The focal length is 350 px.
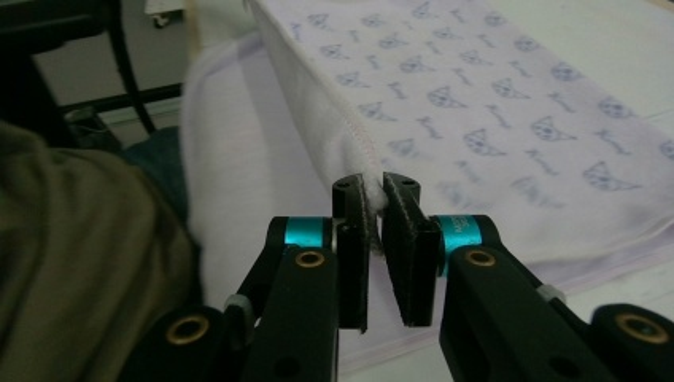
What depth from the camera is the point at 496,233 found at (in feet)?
0.27

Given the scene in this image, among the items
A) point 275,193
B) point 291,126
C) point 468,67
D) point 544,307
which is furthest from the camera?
point 468,67

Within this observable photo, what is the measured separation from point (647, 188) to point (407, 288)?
23.7 centimetres

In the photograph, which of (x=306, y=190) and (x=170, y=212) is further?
(x=170, y=212)

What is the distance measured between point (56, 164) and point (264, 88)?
7.20 inches

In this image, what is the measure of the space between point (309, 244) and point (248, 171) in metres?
0.18

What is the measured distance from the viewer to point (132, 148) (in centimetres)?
40.6

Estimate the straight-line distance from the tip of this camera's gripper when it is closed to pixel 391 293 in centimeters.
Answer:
9.2

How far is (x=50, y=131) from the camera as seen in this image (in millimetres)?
433

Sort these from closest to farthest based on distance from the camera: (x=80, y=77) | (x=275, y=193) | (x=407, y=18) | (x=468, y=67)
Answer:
(x=275, y=193), (x=468, y=67), (x=407, y=18), (x=80, y=77)

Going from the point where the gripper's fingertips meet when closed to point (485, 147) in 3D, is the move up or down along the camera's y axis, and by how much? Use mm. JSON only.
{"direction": "up", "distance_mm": 39}

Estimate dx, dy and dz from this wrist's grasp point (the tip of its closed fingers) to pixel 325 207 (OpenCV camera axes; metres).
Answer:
(-0.016, 0.005, 0.114)

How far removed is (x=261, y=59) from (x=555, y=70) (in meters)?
0.28

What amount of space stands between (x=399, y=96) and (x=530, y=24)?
0.20 metres

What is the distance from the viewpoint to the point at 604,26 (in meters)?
0.37

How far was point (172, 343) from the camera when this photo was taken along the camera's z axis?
0.05 m

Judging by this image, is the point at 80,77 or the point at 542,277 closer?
the point at 542,277

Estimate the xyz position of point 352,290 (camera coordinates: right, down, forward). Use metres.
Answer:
(0.004, 0.024, 0.084)

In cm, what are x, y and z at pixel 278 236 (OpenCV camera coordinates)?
(-1.4, 1.1, 8.5)

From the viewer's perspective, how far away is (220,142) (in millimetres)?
273

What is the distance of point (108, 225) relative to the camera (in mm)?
272

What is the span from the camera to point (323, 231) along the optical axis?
8.6cm

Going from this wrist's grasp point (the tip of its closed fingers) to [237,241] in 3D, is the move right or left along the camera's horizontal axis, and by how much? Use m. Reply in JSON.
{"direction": "left", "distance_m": 0.070}

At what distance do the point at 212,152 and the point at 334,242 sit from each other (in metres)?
0.21

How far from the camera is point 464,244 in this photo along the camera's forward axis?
8.1cm

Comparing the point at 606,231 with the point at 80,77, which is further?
the point at 80,77

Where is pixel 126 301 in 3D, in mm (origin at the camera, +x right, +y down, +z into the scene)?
(-158, 84, 258)
